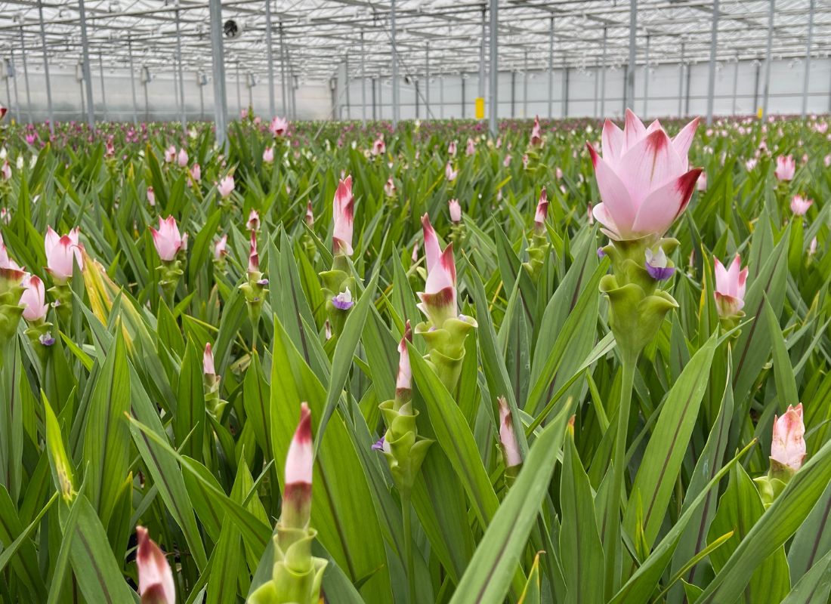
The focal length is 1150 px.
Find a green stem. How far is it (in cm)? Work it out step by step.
Location: (618, 479)
Edge pixels: (608, 597), (628, 355)
Size in the image = √((628 − 608)² + (597 − 355)²) = 243 px
Physical size ≈ 19.1 cm
Depth = focal length × physical size / size in the image = 1150 × 19.1 / 243 = 90.4 cm
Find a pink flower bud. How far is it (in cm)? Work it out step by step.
Location: (789, 439)
Edge pixels: (787, 466), (790, 405)
Size in the image = √((790 − 787)² + (466 − 405)²) = 61 px
Physical size ≈ 5.1 cm
Depth = focal length × physical size / size in the image = 1150 × 5.1 / 61 = 96.1 cm
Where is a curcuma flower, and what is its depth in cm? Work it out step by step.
Location: (641, 178)
Edge pixels: (628, 238), (655, 121)
Size in the image = √((655 − 628)² + (238 − 121)²) = 120 px
Physical size ≈ 8.6 cm
Depth = focal length × physical size / size in the image = 1150 × 8.6 / 120 = 82.4 cm
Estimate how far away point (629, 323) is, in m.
0.862
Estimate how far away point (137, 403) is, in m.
1.032
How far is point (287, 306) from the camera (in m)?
1.175
